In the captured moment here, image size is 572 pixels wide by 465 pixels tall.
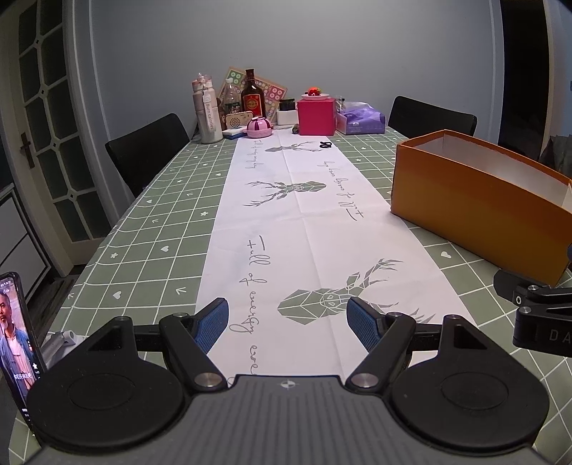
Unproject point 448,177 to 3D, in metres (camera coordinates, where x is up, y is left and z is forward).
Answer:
(0.080, -0.211, 0.298)

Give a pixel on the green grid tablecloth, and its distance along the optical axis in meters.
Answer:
(161, 222), 0.442 meters

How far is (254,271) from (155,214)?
0.896ft

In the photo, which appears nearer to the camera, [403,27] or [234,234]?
[234,234]

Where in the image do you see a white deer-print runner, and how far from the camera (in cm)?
[304,222], 40.2 cm

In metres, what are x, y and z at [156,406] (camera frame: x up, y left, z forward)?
(-0.038, 0.029, 0.046)

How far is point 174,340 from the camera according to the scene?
0.257 ft

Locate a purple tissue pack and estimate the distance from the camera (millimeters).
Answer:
(361,122), 794 millimeters

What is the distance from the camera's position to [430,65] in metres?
0.934

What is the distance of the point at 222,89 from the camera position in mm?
972

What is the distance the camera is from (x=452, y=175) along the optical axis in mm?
292

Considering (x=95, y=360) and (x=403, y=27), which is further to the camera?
(x=403, y=27)

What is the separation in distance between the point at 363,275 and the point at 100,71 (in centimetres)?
134.5

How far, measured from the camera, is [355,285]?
0.285 metres

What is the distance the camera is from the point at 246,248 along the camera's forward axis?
1.178 ft

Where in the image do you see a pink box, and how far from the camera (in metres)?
[316, 116], 0.793 metres

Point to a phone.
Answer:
(16, 333)

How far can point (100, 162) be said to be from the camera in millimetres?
1075

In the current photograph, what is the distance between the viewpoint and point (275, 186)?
1.699ft

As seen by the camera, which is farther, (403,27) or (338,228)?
(403,27)

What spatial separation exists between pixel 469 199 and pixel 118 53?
4.419ft

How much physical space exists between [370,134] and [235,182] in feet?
1.726
